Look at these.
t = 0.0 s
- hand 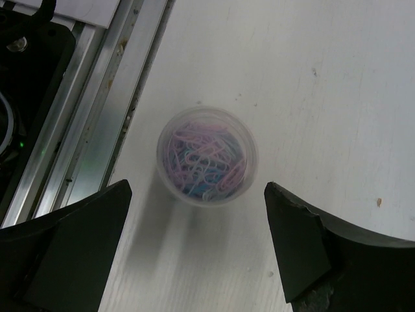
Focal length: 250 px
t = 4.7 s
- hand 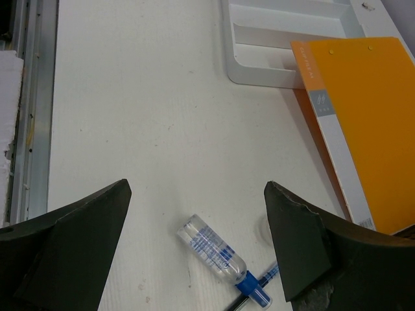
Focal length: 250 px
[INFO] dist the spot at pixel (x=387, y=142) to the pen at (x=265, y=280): 290 mm.
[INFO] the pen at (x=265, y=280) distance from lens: 308 mm.
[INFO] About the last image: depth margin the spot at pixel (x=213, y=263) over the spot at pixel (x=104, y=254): 174 mm.
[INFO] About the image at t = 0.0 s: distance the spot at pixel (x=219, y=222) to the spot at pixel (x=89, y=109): 135 mm.
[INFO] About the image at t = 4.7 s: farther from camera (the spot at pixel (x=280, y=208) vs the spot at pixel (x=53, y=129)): The spot at pixel (x=53, y=129).
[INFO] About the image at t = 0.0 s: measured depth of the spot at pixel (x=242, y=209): 190 mm.
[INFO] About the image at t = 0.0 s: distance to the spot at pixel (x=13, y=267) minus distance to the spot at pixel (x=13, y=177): -115 mm.
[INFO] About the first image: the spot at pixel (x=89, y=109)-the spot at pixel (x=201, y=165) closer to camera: The spot at pixel (x=201, y=165).
